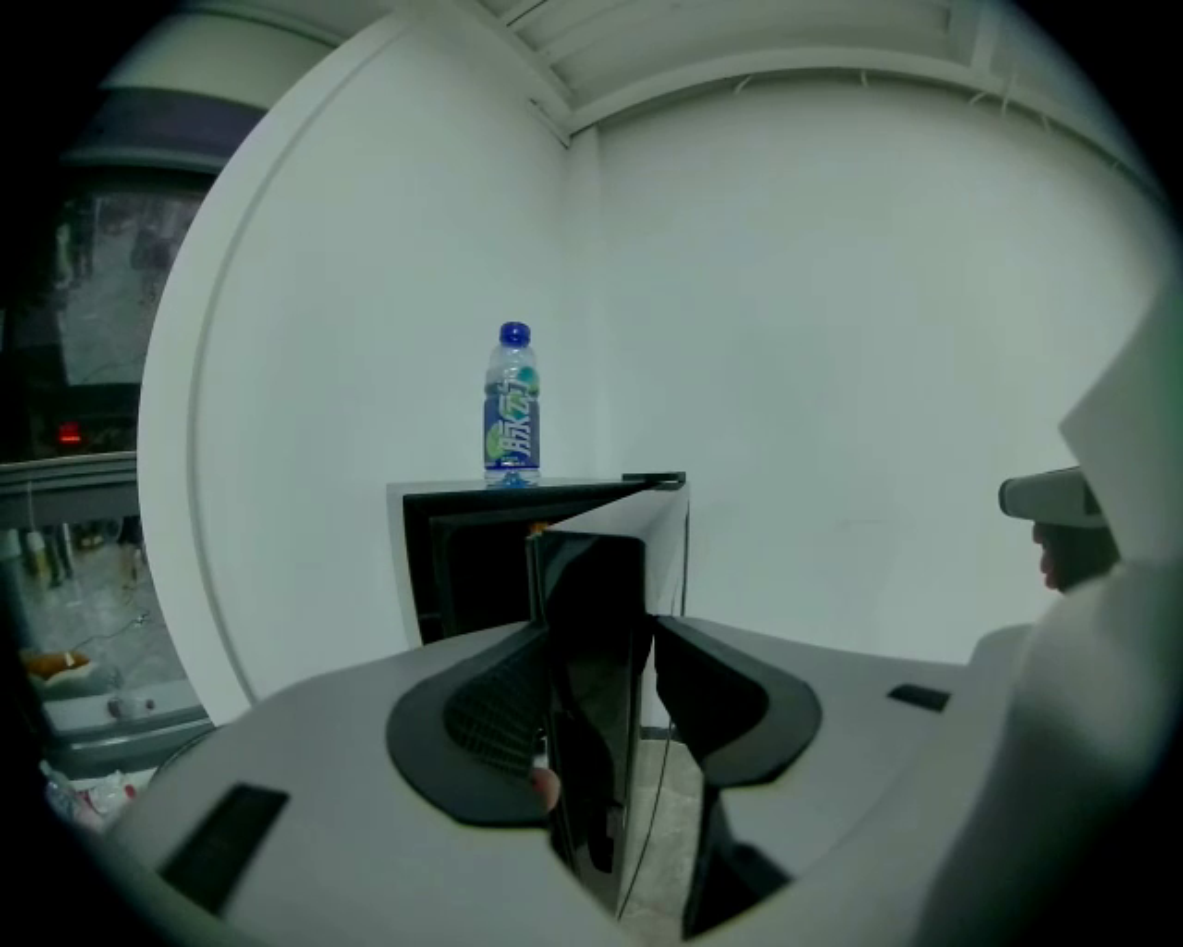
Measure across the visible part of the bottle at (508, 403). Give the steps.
Physical span ≈ 6.8 cm
Edge pixels: (483, 403), (538, 403)
Span in pixels = 538 - 483 = 55 px
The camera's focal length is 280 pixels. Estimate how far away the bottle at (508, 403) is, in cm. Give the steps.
Depth = focal length × physical span / span in pixels = 280 × 6.8 / 55 = 34.6 cm
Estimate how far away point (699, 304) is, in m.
0.742
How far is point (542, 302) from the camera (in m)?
0.831
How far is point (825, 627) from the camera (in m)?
0.587
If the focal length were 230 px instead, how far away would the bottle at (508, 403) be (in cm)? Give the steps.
Depth = focal length × physical span / span in pixels = 230 × 6.8 / 55 = 28.4 cm
